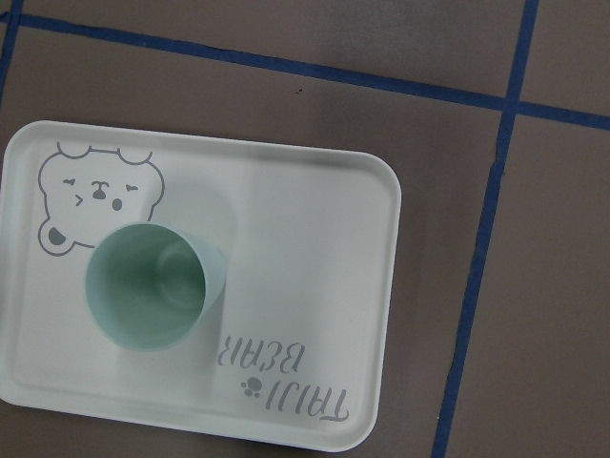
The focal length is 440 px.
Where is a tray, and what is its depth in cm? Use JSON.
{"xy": [315, 258], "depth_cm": 33.5}
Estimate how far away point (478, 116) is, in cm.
33.1
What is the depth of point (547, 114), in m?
0.33
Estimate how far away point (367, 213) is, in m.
0.33
